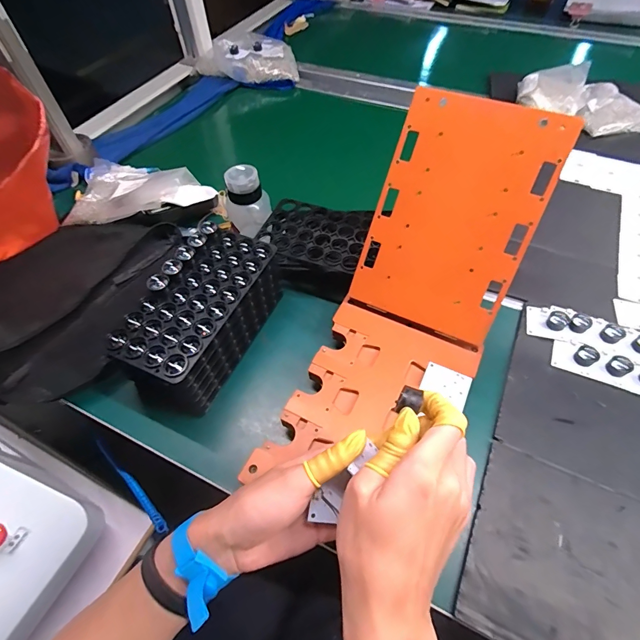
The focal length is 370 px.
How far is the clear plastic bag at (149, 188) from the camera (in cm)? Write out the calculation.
Edge pixels: (76, 199), (218, 192)
Physical size ≈ 22.7 cm
Size in the image = √((218 − 76)² + (199 − 192)²) = 142 px
Depth = focal length × physical size / size in the image = 370 × 22.7 / 142 = 59.1 cm
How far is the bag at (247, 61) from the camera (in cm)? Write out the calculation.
Edge pixels: (195, 64), (297, 64)
Physical size ≈ 24.5 cm
Size in the image = 297 − 195 = 102 px
Depth = focal length × physical size / size in the image = 370 × 24.5 / 102 = 88.9 cm
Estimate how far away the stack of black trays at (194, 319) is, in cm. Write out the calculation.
Edge pixels: (258, 240), (148, 404)
Physical size ≈ 22.9 cm
Size in the image = √((258 − 148)² + (404 − 240)²) = 197 px
Depth = focal length × physical size / size in the image = 370 × 22.9 / 197 = 43.0 cm
